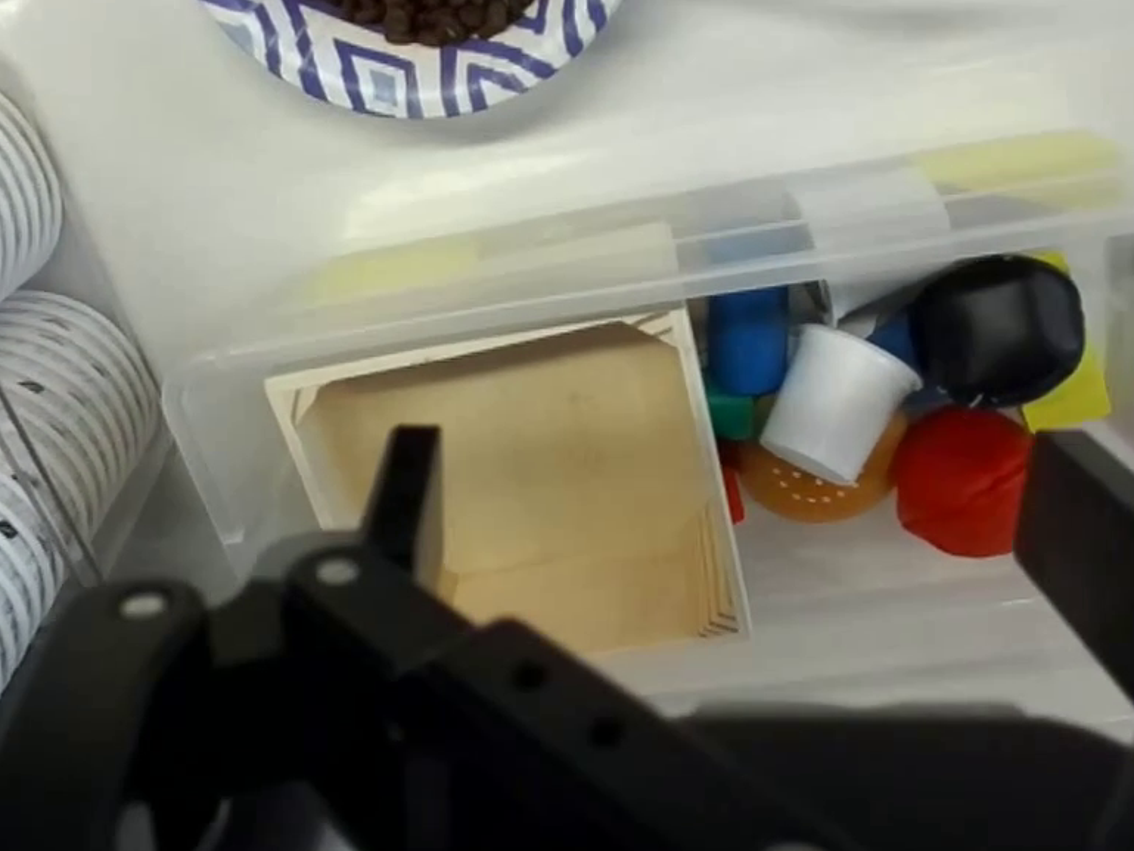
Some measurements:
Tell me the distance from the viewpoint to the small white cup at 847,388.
Close to 38.1 centimetres.
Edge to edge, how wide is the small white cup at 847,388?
Looks like 3.8 centimetres.
